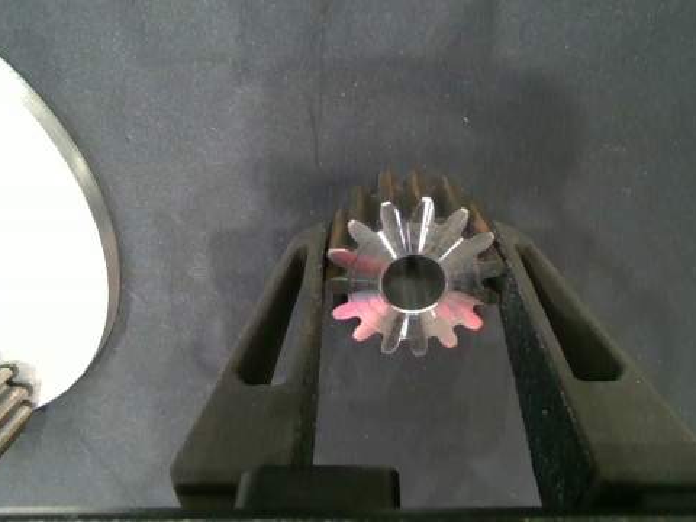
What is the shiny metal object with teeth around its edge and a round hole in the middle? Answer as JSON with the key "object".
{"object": "gear"}

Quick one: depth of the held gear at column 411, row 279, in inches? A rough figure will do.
4 inches

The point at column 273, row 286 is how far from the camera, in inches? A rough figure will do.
4 inches

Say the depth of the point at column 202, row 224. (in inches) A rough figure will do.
5 inches

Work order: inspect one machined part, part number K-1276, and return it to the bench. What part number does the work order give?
K-1276

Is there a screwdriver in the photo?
No, there is no screwdriver in view.

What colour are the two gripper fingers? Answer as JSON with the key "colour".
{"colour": "black"}

